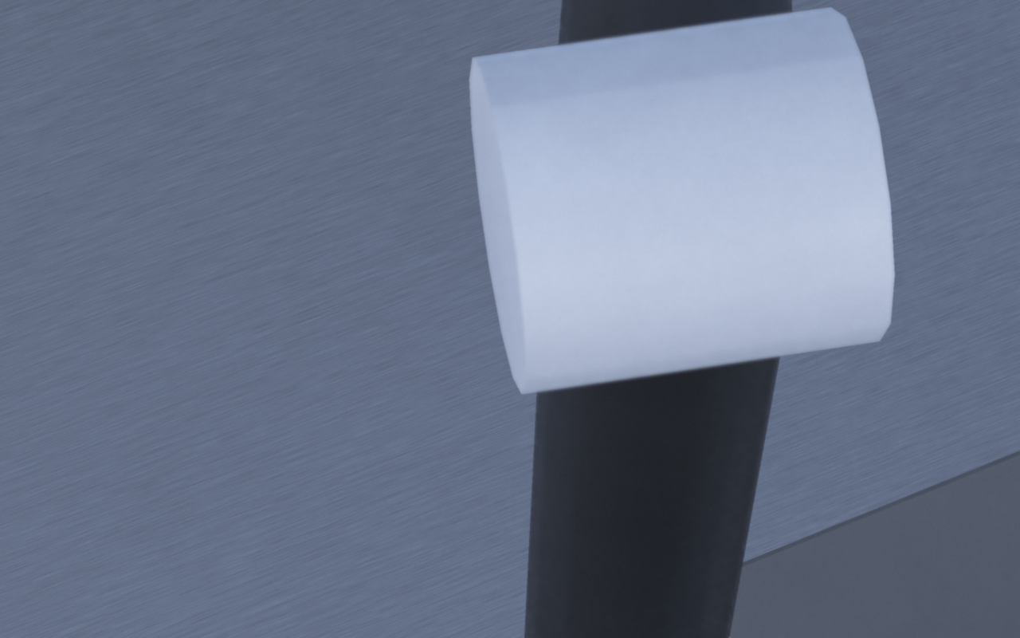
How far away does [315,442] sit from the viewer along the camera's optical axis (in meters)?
2.115

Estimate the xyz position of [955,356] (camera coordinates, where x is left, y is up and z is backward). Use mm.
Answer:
(-242, -21, -2142)

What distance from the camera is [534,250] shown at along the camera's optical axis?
0.640 metres

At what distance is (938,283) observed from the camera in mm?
2163

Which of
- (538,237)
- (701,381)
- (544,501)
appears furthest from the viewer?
(544,501)

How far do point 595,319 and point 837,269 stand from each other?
0.041 meters

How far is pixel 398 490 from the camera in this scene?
2102 mm

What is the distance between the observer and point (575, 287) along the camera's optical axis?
2.110 feet

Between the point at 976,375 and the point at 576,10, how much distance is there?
143.9 centimetres

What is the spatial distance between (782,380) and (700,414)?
144.0cm

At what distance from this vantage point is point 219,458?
2.110 meters

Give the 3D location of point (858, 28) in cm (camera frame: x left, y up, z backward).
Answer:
(-19.8, 16.5, -223.6)

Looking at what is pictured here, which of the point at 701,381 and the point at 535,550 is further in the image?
the point at 535,550

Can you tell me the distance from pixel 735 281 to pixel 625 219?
0.022m

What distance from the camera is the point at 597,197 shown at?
2.103 ft

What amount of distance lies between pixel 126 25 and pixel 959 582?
1.190 m

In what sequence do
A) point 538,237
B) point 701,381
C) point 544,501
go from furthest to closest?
point 544,501, point 701,381, point 538,237

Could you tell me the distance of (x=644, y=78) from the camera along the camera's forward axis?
25.59 inches

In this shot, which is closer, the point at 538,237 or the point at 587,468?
the point at 538,237

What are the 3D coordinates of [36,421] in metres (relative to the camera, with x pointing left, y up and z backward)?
(0.255, -0.055, -2.118)

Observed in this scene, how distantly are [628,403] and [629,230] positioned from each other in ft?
0.202

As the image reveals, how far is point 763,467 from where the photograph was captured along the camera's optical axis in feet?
6.926

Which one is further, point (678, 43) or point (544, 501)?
point (544, 501)
